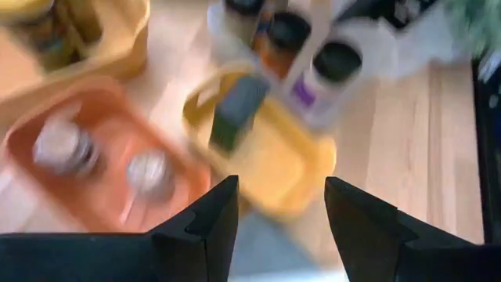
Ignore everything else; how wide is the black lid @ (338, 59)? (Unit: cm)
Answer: approx. 3.6 cm
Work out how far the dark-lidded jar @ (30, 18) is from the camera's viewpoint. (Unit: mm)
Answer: approx. 196 mm
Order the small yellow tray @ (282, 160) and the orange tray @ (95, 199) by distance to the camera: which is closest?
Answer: the orange tray
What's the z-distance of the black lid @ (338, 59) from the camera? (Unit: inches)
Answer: approx. 9.4 in
